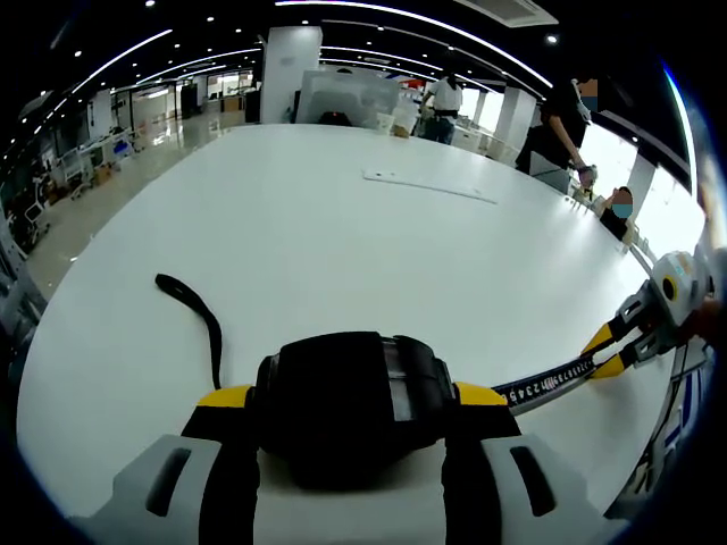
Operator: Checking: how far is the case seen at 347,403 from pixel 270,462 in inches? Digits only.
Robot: 3.6
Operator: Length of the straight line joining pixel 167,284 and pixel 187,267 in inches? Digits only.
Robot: 1.3
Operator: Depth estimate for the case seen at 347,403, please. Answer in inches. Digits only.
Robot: 2.5
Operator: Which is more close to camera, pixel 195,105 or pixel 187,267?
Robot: pixel 187,267
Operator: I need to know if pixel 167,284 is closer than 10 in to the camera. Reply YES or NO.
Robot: YES
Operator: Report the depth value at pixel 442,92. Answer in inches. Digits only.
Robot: 79.1
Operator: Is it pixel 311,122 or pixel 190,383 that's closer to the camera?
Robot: pixel 190,383
